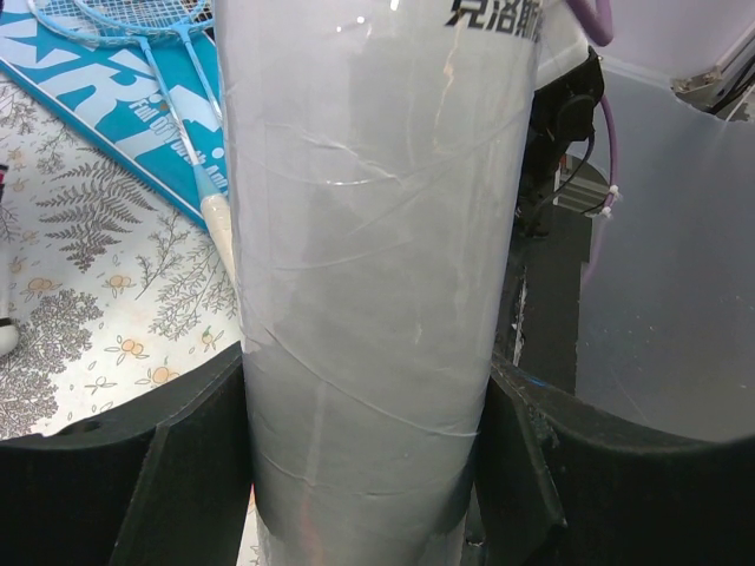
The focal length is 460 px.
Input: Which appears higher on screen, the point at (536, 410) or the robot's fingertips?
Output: the robot's fingertips
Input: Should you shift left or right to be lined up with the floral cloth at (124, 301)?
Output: left
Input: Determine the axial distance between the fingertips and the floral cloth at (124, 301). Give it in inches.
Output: approximately 5.7 in
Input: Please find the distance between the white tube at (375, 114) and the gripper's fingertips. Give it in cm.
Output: approximately 9.0 cm
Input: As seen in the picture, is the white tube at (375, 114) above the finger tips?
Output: yes
